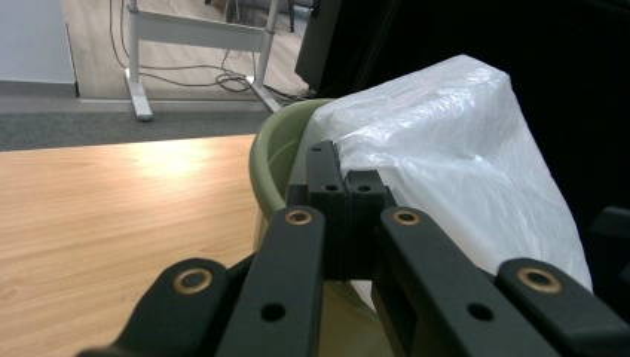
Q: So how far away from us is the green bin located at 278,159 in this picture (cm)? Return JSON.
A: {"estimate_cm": 24.4}
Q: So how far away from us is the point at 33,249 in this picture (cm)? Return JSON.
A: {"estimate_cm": 29.9}
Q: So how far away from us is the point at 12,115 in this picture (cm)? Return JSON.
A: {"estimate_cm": 130.7}
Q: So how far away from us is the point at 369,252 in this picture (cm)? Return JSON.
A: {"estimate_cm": 9.1}
